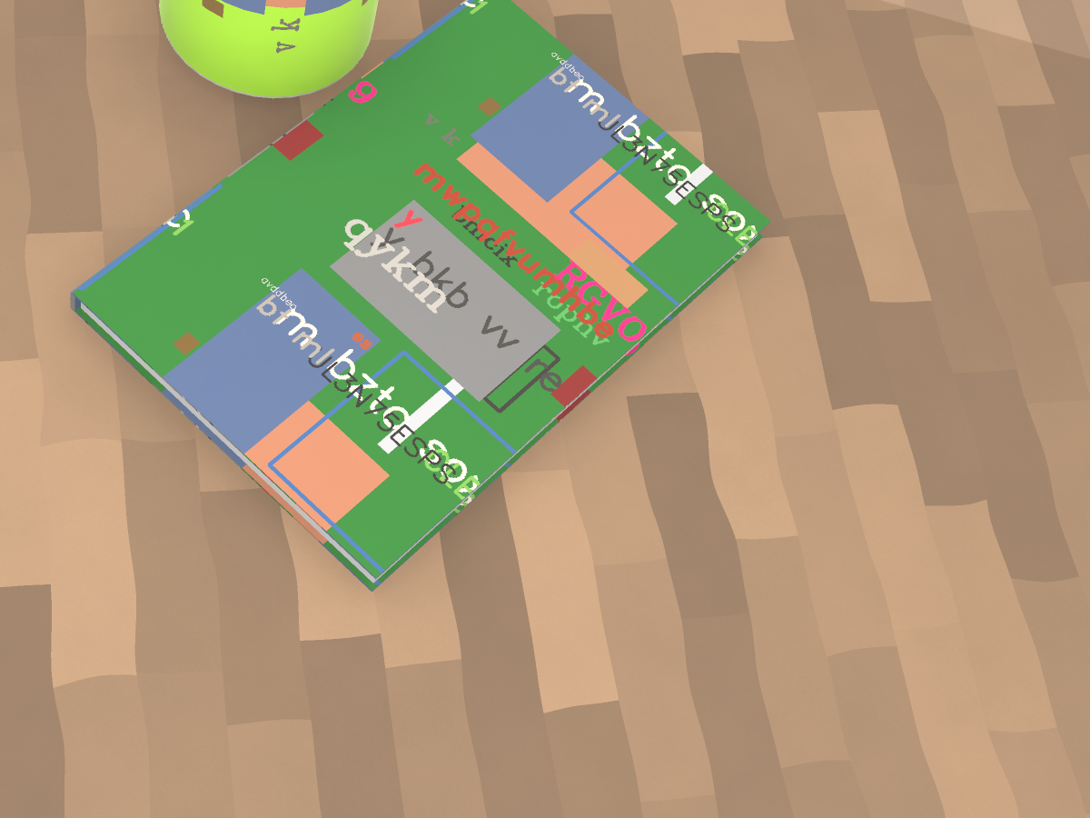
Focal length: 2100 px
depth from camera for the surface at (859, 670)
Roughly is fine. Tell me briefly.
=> I'd say 66 centimeters.
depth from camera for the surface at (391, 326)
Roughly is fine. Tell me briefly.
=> I'd say 67 centimeters.
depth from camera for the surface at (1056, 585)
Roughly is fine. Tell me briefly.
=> I'd say 69 centimeters.
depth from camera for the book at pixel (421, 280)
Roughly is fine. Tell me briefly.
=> I'd say 68 centimeters.
